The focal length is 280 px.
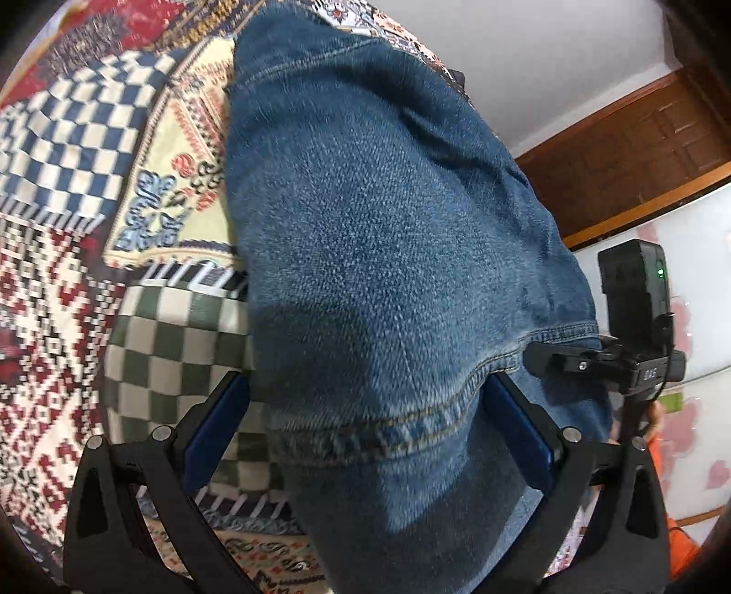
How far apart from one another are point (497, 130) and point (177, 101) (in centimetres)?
219.3

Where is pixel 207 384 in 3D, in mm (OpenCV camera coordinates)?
(-67, 37, 101)

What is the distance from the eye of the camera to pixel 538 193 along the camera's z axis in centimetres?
171.7

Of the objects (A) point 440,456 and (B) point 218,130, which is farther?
(B) point 218,130

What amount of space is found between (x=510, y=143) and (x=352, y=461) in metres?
2.46

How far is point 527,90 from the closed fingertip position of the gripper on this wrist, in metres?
2.03

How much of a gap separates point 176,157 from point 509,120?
2181 mm

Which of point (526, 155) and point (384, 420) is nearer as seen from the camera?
point (384, 420)

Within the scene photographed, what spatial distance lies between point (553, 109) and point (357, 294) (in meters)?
2.31

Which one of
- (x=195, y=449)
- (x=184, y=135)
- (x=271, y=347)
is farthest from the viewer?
(x=184, y=135)

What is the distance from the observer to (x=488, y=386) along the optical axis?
102mm

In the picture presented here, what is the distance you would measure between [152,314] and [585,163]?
7.454ft

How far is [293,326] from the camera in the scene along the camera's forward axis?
0.08 metres

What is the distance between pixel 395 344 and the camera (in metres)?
0.08

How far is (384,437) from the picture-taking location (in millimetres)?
73

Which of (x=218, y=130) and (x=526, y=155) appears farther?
(x=526, y=155)

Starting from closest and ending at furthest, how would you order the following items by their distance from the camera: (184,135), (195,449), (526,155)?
(195,449) → (184,135) → (526,155)

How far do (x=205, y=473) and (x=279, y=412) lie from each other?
1.36 inches

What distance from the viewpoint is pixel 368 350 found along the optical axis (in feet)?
0.25

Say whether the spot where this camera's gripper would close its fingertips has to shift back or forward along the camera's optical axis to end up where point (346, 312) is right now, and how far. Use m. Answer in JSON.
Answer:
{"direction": "back", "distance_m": 0.052}

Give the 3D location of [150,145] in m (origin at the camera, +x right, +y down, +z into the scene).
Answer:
(-0.127, -0.088, 0.110)

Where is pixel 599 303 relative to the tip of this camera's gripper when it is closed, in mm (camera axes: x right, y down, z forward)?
(1072, 0, 826)

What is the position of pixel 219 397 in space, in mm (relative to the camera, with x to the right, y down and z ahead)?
(-52, 36, 86)

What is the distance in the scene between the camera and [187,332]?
101 mm

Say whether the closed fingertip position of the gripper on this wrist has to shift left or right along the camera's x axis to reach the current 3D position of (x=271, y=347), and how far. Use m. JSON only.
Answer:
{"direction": "left", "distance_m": 0.030}

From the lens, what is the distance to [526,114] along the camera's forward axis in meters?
1.45

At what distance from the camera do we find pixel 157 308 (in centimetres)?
9.5
